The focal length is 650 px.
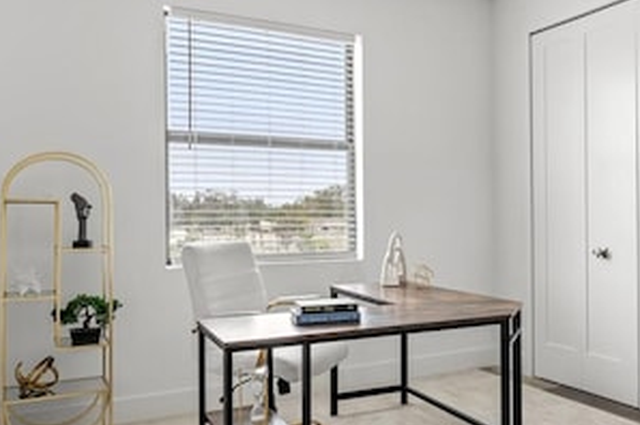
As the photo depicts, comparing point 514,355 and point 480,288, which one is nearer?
point 514,355

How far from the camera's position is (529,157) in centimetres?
464

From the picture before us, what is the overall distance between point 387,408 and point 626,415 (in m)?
1.40

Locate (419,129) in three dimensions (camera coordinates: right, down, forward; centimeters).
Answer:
(76, -61, 476)

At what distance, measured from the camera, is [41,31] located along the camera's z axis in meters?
3.76

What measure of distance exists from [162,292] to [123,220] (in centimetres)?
48

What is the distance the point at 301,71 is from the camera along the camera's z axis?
4.46m

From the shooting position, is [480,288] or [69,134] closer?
[69,134]

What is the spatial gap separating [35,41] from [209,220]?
135cm

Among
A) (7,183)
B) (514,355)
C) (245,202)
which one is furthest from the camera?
(245,202)

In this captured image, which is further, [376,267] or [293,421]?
[376,267]

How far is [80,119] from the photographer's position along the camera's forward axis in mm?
3831

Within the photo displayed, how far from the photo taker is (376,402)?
4080mm

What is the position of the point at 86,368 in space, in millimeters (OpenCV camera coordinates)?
(-1253, 858, 3786)

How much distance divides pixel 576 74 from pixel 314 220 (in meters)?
2.02

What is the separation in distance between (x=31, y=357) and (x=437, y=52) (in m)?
3.31

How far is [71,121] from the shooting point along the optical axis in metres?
3.81

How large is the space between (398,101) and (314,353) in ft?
7.37

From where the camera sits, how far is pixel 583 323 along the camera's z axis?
4156 mm

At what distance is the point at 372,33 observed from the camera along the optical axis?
4.61 meters

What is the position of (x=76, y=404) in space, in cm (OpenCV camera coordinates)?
(-129, 104, 372)

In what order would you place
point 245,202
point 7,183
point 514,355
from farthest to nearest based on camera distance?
point 245,202, point 7,183, point 514,355

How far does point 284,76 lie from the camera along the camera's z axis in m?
4.40
